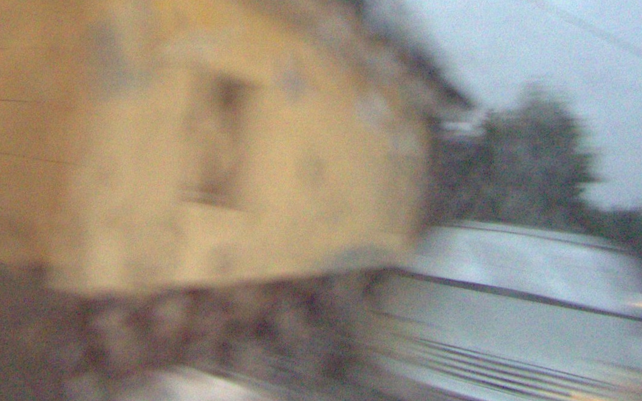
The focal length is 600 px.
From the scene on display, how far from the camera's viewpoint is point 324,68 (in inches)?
237

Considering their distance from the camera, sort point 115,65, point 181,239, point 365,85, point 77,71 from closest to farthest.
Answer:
1. point 77,71
2. point 115,65
3. point 181,239
4. point 365,85

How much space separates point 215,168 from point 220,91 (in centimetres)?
188

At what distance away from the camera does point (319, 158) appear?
604 cm

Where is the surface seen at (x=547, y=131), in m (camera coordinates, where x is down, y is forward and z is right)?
(-1.05, 9.98, 3.52)

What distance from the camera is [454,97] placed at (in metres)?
9.21

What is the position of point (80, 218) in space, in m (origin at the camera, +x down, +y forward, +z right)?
(0.10, 3.21, -1.34)

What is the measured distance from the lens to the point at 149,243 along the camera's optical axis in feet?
11.8

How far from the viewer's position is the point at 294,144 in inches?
215

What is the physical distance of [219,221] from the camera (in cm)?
457

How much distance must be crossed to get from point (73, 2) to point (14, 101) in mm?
593

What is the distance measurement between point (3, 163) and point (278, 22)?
283cm

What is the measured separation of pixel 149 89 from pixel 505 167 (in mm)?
7306

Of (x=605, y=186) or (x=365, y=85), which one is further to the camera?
(x=605, y=186)

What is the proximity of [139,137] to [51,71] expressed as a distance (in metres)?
0.76

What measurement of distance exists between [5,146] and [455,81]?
6.97m

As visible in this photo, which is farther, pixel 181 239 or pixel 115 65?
pixel 181 239

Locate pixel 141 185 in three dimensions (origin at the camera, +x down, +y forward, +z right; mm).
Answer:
(-86, 3617, -1118)

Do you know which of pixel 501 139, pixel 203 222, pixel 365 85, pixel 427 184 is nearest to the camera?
pixel 203 222

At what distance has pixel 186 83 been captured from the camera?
2982mm

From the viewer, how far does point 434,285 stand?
170 inches

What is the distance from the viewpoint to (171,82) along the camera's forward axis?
2.91 metres

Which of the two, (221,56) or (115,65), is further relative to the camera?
(115,65)
